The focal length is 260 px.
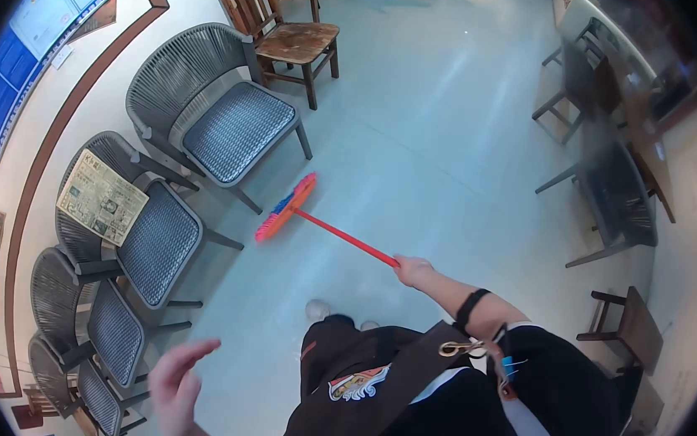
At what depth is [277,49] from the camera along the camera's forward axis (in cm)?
106.8

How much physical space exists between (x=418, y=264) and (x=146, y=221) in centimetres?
108.7

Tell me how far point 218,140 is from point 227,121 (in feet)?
0.332

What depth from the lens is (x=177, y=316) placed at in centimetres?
110.4

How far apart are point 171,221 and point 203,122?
0.475 meters

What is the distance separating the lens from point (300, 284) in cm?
126.3

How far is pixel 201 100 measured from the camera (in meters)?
1.150

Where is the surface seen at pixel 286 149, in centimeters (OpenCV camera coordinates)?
(-30.2, -33.5, 120.6)

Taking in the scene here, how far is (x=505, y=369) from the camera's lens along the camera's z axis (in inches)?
6.49

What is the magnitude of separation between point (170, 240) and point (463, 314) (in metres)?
1.023

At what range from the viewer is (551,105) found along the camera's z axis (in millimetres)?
1199

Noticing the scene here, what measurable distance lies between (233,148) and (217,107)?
0.288 metres

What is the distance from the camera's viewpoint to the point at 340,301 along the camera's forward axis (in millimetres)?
1243

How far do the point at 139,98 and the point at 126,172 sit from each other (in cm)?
31.2

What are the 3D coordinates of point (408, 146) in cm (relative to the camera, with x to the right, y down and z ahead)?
(48.6, -57.6, 197.9)

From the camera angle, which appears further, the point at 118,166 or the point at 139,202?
the point at 139,202

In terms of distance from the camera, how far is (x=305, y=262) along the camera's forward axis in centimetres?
139.1

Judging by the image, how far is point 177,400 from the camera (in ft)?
0.496

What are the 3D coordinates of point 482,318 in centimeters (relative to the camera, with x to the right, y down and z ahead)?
(21.3, 15.7, 34.2)
